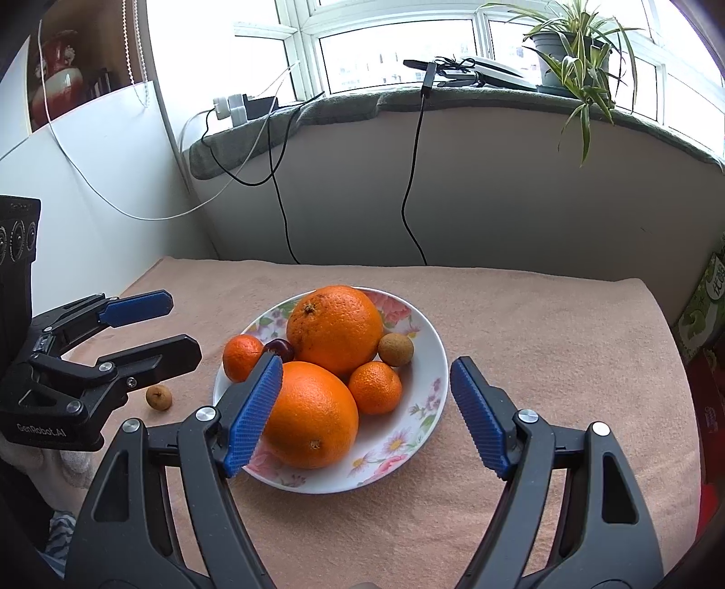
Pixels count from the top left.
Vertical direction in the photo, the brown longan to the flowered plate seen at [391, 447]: down.
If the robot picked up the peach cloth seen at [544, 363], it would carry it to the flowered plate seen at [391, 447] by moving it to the left in the frame.
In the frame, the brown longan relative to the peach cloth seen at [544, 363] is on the left.
